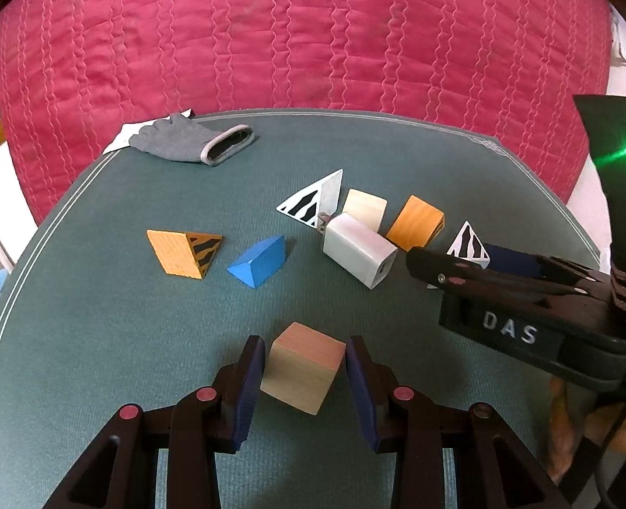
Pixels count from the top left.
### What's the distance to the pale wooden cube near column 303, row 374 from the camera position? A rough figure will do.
11 centimeters

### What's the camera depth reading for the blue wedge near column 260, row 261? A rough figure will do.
15 centimeters

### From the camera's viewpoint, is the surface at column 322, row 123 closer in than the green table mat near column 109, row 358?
No

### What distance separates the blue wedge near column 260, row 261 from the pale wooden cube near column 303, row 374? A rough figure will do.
7 centimeters

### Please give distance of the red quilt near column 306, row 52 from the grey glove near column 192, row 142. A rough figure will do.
27 centimeters

